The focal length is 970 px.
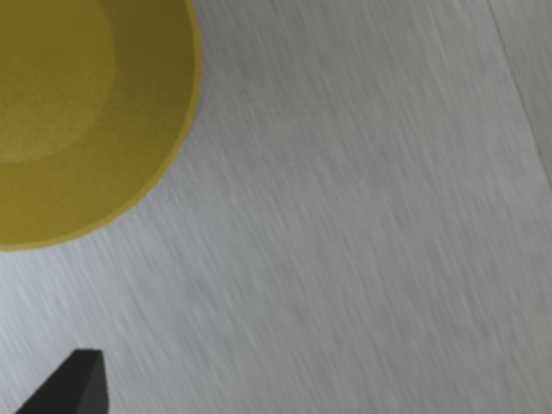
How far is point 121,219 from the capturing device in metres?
0.452

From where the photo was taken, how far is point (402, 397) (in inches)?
19.67

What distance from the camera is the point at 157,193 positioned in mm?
454

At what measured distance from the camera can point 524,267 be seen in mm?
503

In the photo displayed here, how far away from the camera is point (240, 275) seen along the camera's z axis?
0.469 m

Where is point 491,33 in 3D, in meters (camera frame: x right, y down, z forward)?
(0.107, -0.087, 0.476)

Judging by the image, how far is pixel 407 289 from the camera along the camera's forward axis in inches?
19.29

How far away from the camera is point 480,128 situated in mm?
484

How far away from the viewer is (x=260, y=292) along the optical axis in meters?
0.473

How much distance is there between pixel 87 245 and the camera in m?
0.451
